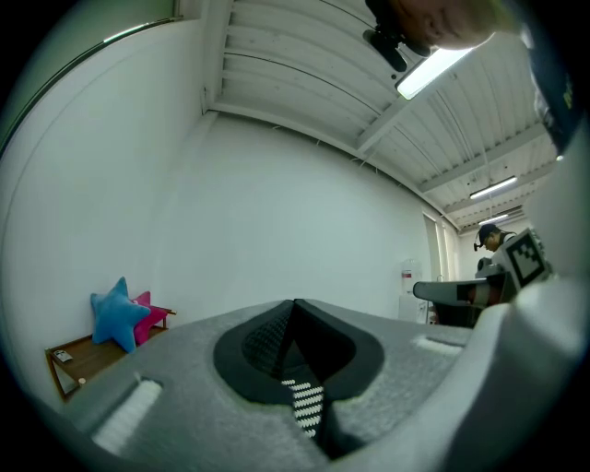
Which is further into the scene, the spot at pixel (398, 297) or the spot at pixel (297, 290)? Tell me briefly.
The spot at pixel (398, 297), I'd say.
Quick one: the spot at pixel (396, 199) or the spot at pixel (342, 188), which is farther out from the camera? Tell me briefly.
The spot at pixel (396, 199) is more distant.
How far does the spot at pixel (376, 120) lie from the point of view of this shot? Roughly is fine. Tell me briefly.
Depth: 1.4 meters.
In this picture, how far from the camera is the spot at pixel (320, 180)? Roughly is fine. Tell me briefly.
It's roughly 1.6 meters from the lens.
